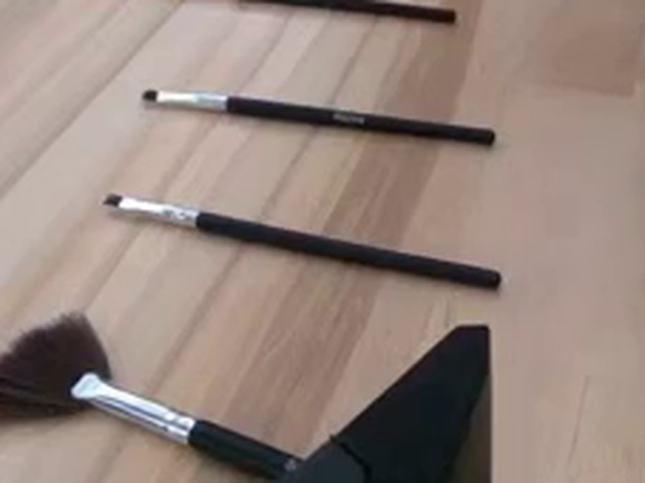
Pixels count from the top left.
Q1. What is the depth value of point <302, 376>, in m? Round it.
A1. Roughly 0.27 m

Q2. Of point <592, 348> and point <620, 52>, which sits deeper in the scene?
A2. Point <620, 52>

Q3. Which is the closer of the two, point <200, 251> or point <444, 444>?
A3. Point <444, 444>

Q4. Tell me: point <603, 149> or point <586, 339>, which is nearer the camera?
A4. Point <586, 339>

Q5. What is the true 3D distance from point <444, 444> to point <620, 52>, in m? Round it.
A5. Roughly 0.32 m

Q6. How far is it from point <200, 251> over to point <603, 149>, in m? Round it.
A6. Roughly 0.14 m

